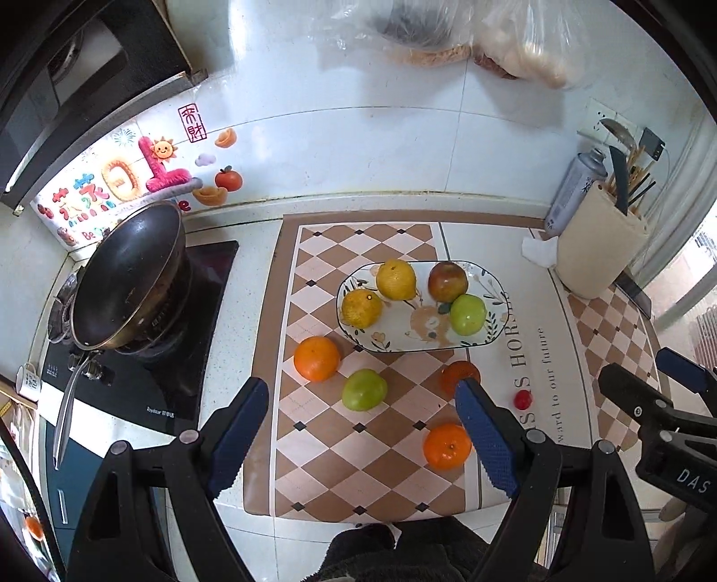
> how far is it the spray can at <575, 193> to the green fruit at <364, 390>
Approx. 54.1 cm
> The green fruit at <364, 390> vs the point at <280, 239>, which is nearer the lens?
The green fruit at <364, 390>
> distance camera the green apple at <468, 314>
Approx. 36.1 cm
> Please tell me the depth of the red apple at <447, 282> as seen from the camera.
Approx. 38.5 cm
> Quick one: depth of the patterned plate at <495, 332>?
Approx. 37.7 cm
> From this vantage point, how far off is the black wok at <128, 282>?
Approx. 41.2 cm
